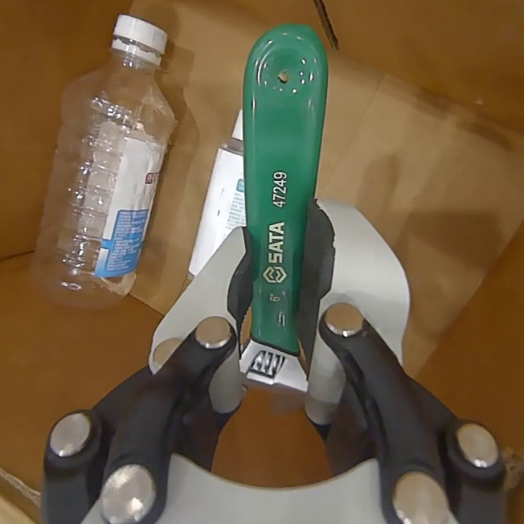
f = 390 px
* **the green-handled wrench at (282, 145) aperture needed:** 20 mm
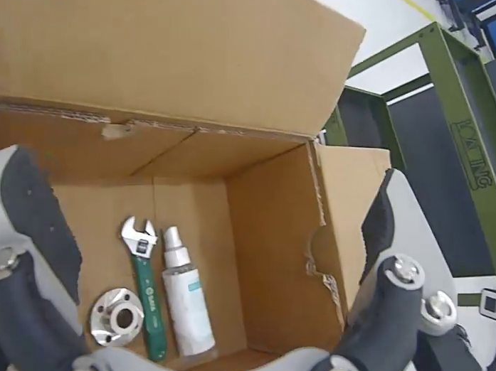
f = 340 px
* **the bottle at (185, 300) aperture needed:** 38 mm
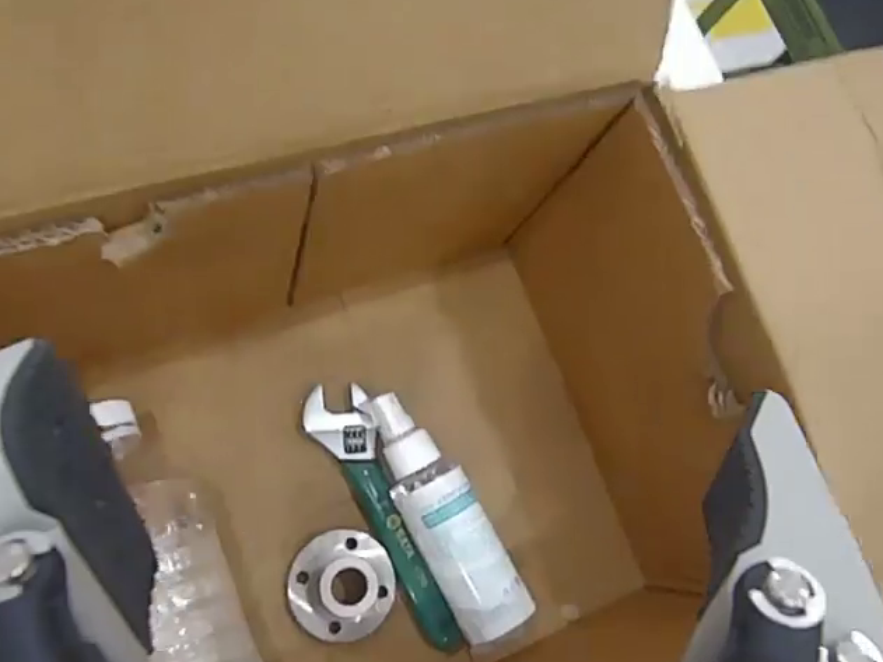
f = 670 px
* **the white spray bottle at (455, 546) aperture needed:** 40 mm
